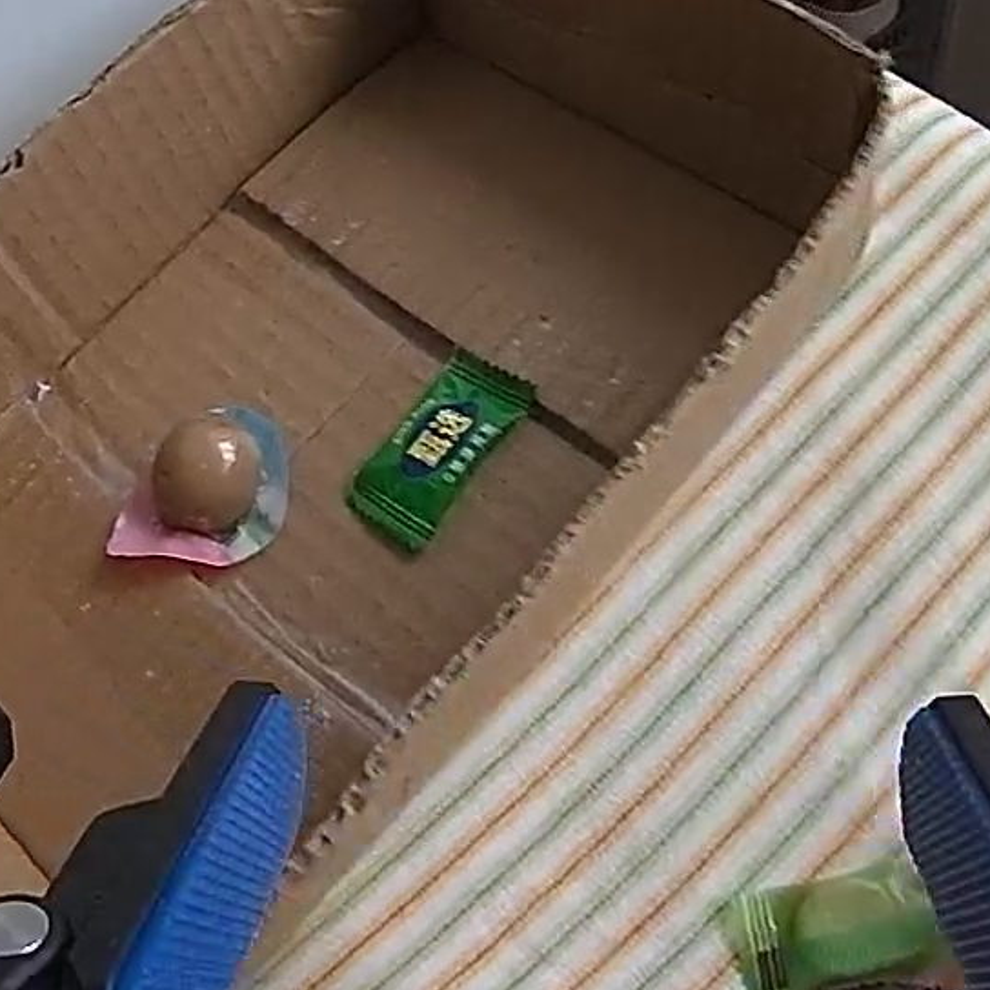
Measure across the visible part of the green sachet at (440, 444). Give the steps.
True span: about 4.7 cm
Opposite edges: (373, 533), (499, 369)
Span in pixels = sqrt((499 - 373)^2 + (533 - 369)^2) = 207 px
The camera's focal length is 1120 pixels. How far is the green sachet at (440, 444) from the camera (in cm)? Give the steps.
Depth = focal length * true span / span in pixels = 1120 * 4.7 / 207 = 25.4 cm
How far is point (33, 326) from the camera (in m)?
0.259
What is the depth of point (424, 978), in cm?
20.0
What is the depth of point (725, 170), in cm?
26.8
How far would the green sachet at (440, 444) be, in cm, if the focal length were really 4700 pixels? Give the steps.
Depth = focal length * true span / span in pixels = 4700 * 4.7 / 207 = 106.7 cm
